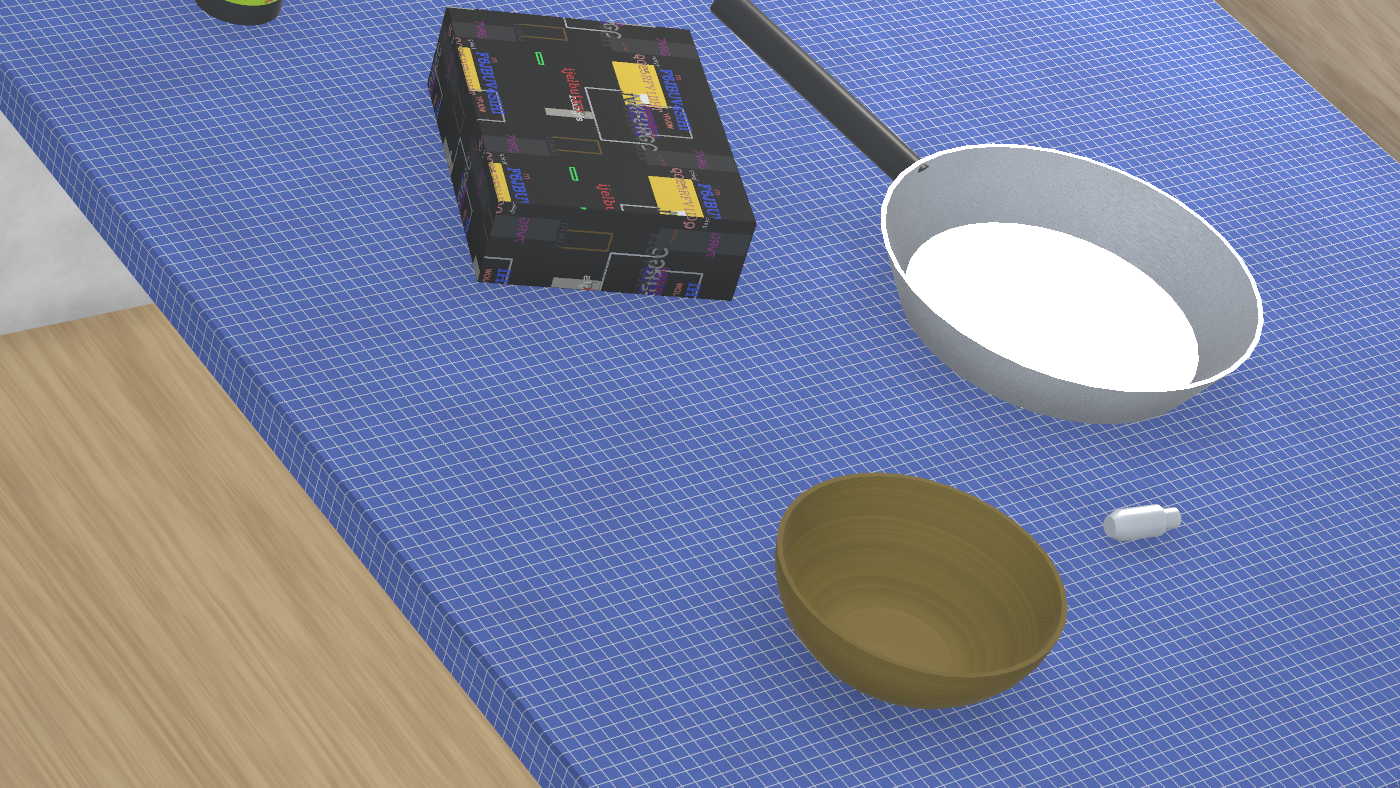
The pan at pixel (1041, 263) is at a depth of 2.37 meters.
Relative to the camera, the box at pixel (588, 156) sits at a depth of 2.24 meters.
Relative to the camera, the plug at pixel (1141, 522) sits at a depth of 2.17 meters.
